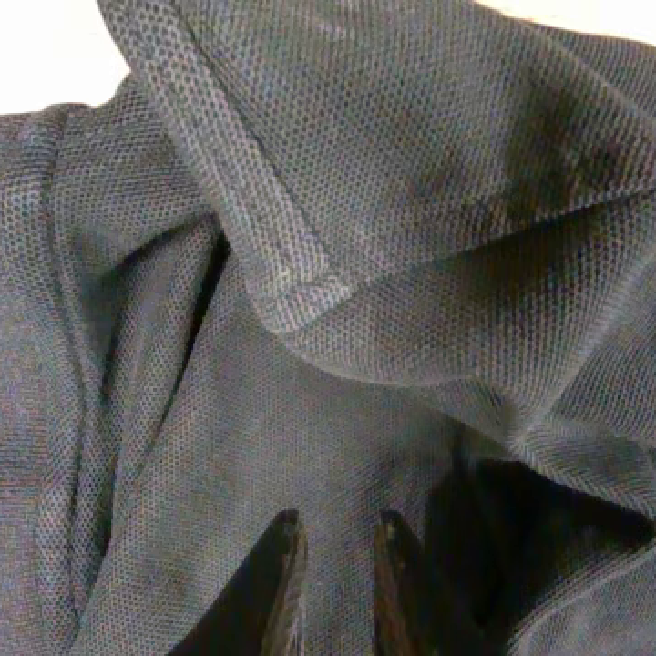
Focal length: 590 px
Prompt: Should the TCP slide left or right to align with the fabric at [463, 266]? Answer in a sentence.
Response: With respect to the fingers, the fabric at [463, 266] is located on the right.

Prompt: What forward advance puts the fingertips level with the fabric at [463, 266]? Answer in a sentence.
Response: Only counting the approach direction, the fabric at [463, 266] is forward of the fingertip plane by 0.8 centimetres.

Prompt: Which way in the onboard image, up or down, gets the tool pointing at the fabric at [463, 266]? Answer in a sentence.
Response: In the camera picture, the vertical way to aim at the fabric at [463, 266] is up.

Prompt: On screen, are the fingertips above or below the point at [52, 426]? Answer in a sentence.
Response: In the photo, the fingertips are below the point at [52, 426].

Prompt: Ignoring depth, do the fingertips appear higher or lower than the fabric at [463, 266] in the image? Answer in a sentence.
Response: In the image, the fingertips appear lower than the fabric at [463, 266].

